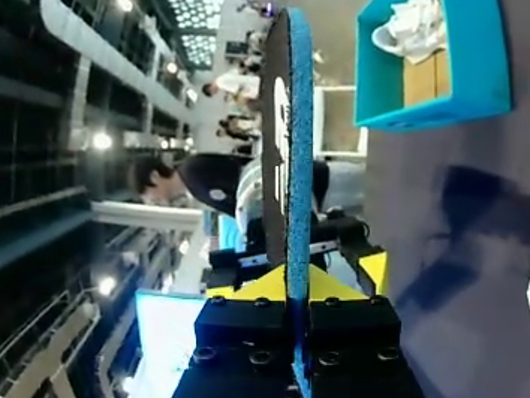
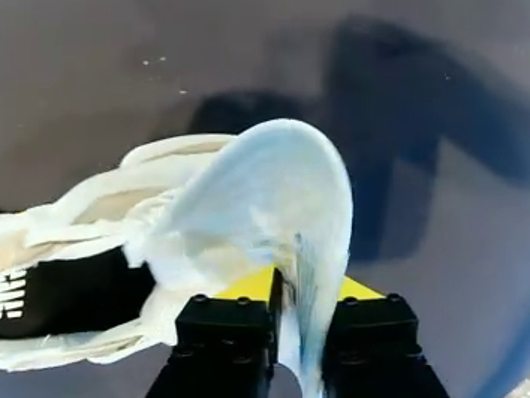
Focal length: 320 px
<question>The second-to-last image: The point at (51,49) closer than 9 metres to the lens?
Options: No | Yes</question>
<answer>Yes</answer>
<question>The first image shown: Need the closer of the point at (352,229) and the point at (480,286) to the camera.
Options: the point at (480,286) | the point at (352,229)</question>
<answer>the point at (352,229)</answer>
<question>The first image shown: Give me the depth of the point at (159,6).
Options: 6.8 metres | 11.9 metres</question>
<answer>6.8 metres</answer>
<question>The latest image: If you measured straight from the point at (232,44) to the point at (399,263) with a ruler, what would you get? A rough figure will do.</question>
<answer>0.2 metres</answer>
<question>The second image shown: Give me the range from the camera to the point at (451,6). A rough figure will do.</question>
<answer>0.2 metres</answer>
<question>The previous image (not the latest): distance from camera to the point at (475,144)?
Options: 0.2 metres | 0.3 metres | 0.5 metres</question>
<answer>0.5 metres</answer>
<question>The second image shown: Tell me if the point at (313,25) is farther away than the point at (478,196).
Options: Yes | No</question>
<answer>No</answer>
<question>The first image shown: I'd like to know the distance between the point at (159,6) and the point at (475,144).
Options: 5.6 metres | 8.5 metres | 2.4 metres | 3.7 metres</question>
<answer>8.5 metres</answer>
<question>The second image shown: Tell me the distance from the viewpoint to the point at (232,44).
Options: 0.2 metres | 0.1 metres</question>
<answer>0.2 metres</answer>
